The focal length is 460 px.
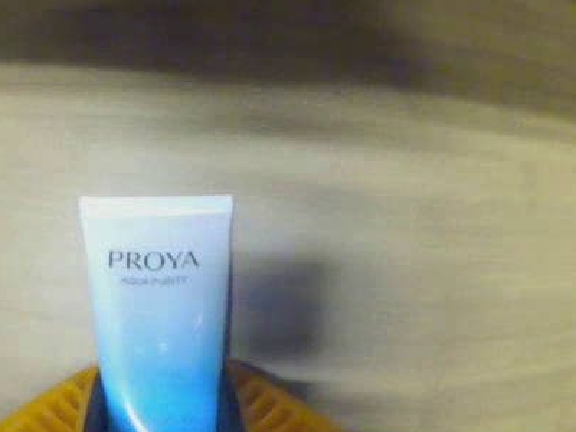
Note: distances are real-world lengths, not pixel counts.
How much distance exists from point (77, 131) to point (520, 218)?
7.14 inches

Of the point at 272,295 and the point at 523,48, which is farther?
the point at 523,48

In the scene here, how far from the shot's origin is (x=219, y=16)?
0.563 ft

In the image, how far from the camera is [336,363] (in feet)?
0.51

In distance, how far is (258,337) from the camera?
0.15 meters

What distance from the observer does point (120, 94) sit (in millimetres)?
158

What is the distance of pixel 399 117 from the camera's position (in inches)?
6.95

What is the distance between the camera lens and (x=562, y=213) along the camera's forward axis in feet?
0.61

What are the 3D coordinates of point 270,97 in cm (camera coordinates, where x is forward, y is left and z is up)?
(16.8, 0.5, 5.0)

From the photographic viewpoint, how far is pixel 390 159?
172 millimetres

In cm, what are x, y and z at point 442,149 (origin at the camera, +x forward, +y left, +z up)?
(17.7, -6.3, 2.9)

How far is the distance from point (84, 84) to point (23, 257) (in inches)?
3.07

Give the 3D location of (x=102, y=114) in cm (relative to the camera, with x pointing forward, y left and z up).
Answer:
(15.5, 6.6, 4.3)

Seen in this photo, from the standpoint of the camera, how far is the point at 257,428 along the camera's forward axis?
0.11m

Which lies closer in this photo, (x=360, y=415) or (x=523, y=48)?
(x=360, y=415)

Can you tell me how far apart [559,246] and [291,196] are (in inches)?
5.01

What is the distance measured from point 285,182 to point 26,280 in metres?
0.10

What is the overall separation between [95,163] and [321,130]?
8.3 cm

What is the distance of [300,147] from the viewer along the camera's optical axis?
166 millimetres

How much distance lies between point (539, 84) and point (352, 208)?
0.13 metres
